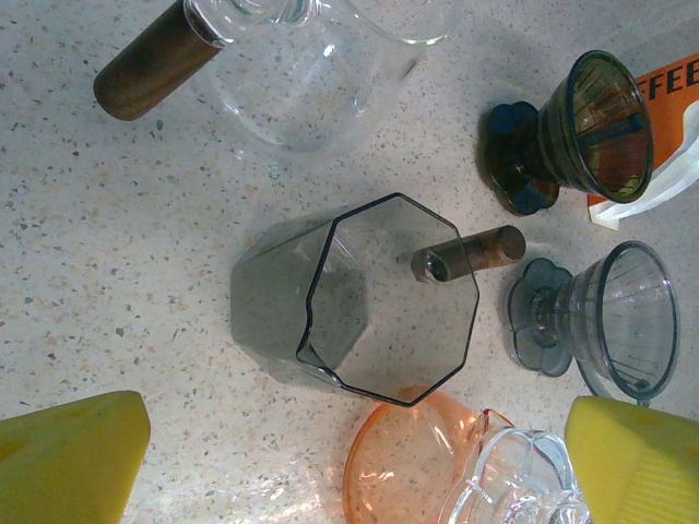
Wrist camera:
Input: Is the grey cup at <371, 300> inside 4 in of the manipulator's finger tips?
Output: Yes.
